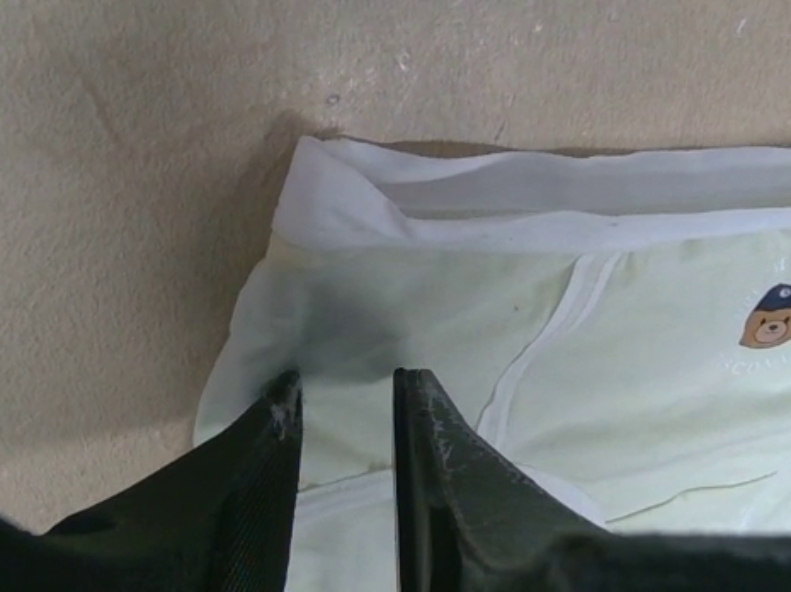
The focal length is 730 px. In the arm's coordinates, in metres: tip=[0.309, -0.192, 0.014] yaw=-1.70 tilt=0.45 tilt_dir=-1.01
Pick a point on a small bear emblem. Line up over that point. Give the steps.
Small bear emblem: at (778, 318)
Spot straight below the gripper: (354, 370)
Error right in the image ≈ 0.120 m
Error up in the image ≈ -0.016 m, after correcting for the viewing angle (in raw pixels, the point is above the landing spot)
Image right, in the arm's axes = (cos(yaw), sin(yaw)) = (cos(-1.70), sin(-1.70)) = (-0.129, -0.992)
Image up, in the arm's axes = (-sin(yaw), cos(yaw)) = (0.992, -0.129)
Move = error right · image right + error up · image up = 0.120 · (-0.129, -0.992) + (-0.016) · (0.992, -0.129) = (-0.031, -0.117) m
New position = tip + move = (0.309, -0.192) + (-0.031, -0.117) = (0.278, -0.309) m
Length of the move = √((-0.031)² + (-0.117)²) = 0.121 m
Lined up before moving (within 0.02 m)? 0.121 ≥ 0.02, so no
